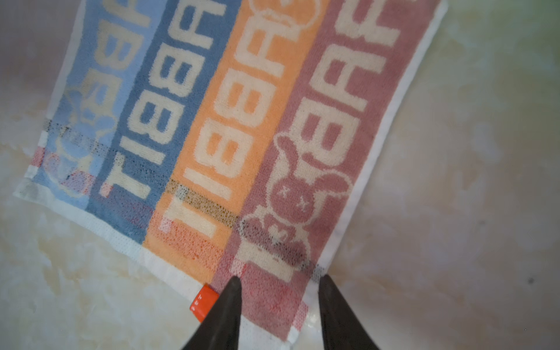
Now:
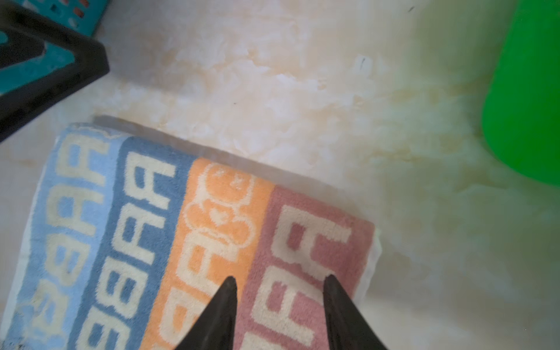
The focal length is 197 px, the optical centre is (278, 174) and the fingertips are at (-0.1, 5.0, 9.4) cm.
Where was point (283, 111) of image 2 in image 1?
out of view
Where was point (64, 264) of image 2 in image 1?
[114, 54]
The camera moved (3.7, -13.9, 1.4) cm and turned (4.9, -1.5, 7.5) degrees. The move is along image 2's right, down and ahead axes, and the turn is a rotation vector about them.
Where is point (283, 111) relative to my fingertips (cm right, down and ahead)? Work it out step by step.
Match in image 1: out of view, so can't triangulate
Depth ≈ 15.0 cm
Right of the camera ≈ 0.4 cm
Down from the camera ≈ -4.5 cm
From the fingertips = (right, down, depth) - fingertips = (0.4, -4.5, 15.0) - (-0.1, 5.0, 9.4) = (0.5, -9.5, 5.6) cm
Between the fingers? no
